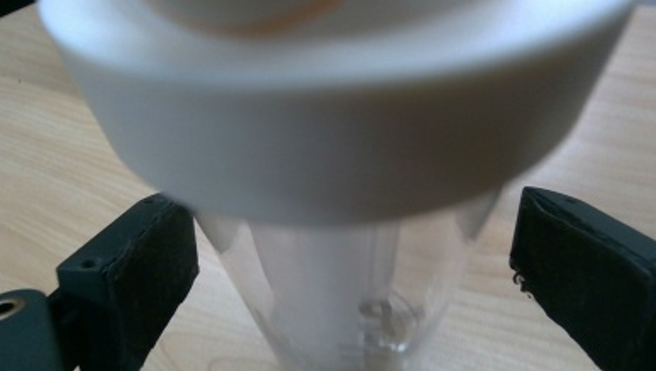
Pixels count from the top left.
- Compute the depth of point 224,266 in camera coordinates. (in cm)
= 20.4
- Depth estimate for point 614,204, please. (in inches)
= 8.5
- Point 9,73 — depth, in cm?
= 38.2
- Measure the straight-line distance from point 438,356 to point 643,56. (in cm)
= 31.7
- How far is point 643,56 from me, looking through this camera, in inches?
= 12.2
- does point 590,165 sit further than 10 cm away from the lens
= yes
